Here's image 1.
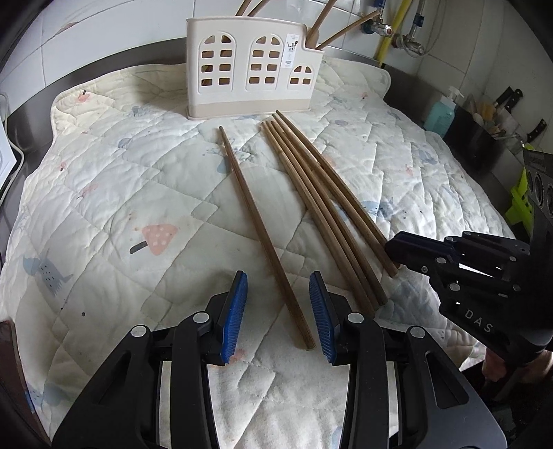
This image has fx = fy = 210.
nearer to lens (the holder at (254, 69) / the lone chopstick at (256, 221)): The lone chopstick
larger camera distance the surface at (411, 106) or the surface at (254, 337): The surface at (411, 106)
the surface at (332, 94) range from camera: 15.7 inches
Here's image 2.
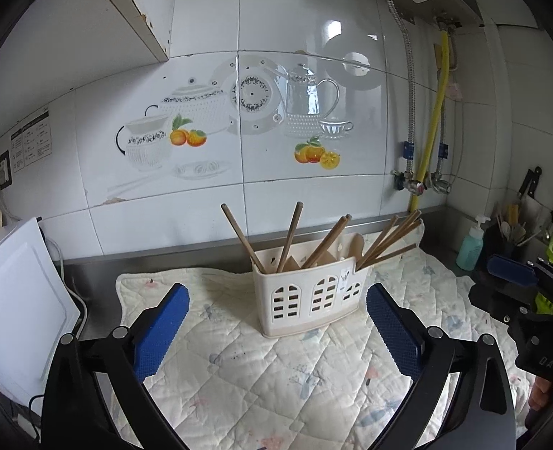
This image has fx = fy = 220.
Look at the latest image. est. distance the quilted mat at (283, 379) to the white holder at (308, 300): 5.1 inches
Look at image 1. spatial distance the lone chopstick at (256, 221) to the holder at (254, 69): 8.0 inches
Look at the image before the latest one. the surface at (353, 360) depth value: 2.3 inches
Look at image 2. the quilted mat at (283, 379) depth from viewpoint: 10.5 inches
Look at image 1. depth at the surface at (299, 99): 11.3 inches
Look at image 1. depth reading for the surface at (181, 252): 5.2 inches
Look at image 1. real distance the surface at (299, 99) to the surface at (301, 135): 3.9 inches
